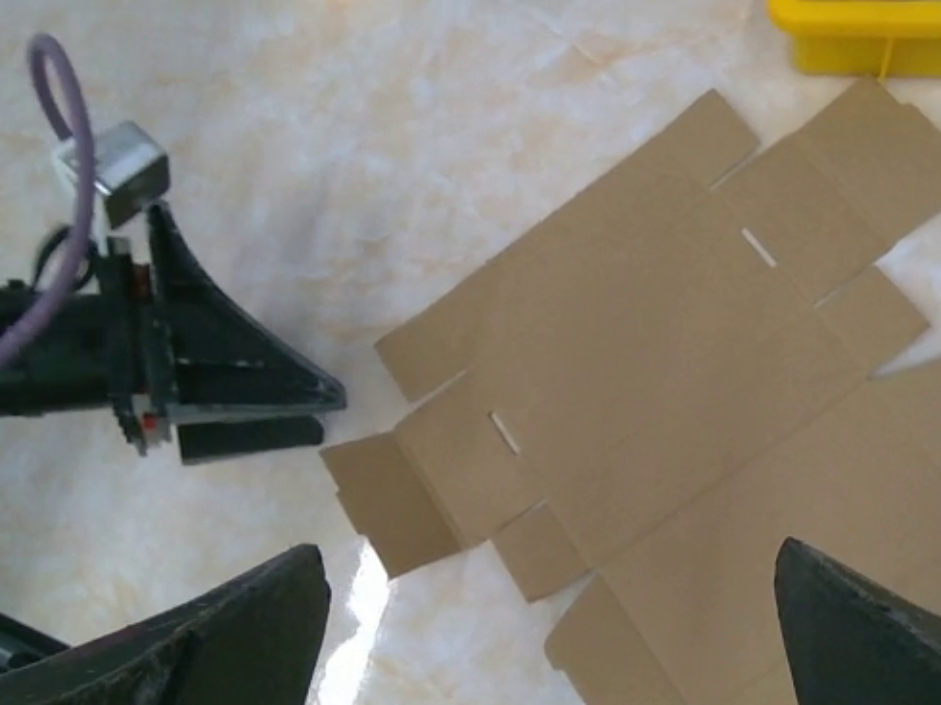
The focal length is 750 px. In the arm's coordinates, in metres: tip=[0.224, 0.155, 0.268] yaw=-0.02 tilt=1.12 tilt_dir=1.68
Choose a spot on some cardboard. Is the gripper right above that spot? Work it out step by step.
Cardboard: pixel (654, 407)
Where the gripper would land: (682, 604)
Offset right in the picture ~ -0.012 m
Offset up in the picture ~ 0.107 m
Picture right, in the arm's axes = (cos(yaw), sin(yaw)) = (cos(-0.02), sin(-0.02)) = (1.000, -0.020)
Picture up, in the arm's axes = (-sin(yaw), cos(yaw)) = (0.020, 1.000)
Move = offset right * picture right + offset up * picture up = -0.012 * (1.000, -0.020) + 0.107 * (0.020, 1.000) = (-0.010, 0.107) m
Target = tip + move = (0.224, 0.155) + (-0.010, 0.107) = (0.214, 0.262) m
Distance to move = sqrt((-0.010)**2 + 0.107**2) = 0.107 m
Lined up (within 0.02 m)? 0.107 >= 0.02, so no
